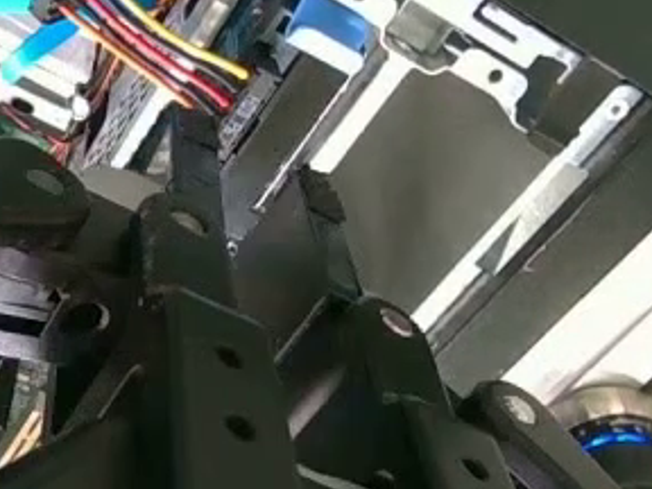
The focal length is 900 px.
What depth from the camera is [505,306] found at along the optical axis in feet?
0.706

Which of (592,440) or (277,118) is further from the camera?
(592,440)

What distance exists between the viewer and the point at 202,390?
83 mm

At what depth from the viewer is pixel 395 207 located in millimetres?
305

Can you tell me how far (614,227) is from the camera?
20.6 centimetres

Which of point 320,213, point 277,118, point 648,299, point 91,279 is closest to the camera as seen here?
point 91,279

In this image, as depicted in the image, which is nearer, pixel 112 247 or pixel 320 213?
pixel 112 247

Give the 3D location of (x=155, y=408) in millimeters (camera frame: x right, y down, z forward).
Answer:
(-16, 15, 82)

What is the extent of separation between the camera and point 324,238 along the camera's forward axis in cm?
13.8

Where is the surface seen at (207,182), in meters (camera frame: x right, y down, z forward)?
(-0.017, -0.009, 0.129)

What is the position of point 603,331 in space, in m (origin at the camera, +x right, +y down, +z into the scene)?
(0.134, 0.043, 0.468)

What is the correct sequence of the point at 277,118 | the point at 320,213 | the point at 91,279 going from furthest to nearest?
the point at 277,118 > the point at 320,213 > the point at 91,279

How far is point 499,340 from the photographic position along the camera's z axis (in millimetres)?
221

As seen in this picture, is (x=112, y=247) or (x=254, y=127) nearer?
(x=112, y=247)

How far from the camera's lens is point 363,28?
0.193m

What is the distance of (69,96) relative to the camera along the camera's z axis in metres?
0.289

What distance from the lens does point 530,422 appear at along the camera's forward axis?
0.122 meters

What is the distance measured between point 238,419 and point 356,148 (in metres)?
0.275

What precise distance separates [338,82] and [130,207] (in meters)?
0.094

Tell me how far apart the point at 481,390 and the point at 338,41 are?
87 millimetres

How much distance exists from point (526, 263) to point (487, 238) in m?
0.010
